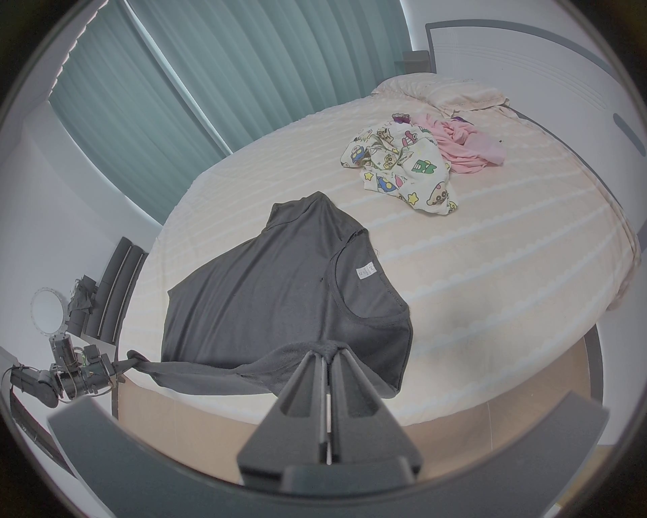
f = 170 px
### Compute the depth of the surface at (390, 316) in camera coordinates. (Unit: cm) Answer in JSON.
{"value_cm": 23.2}

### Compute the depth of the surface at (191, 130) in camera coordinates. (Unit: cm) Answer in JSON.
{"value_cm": 109.9}

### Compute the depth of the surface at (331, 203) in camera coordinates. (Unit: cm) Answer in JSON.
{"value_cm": 36.3}

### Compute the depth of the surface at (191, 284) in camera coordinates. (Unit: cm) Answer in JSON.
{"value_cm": 43.2}

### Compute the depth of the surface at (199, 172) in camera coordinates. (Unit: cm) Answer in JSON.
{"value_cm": 144.8}

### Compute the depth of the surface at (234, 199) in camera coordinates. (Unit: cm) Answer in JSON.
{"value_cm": 62.1}

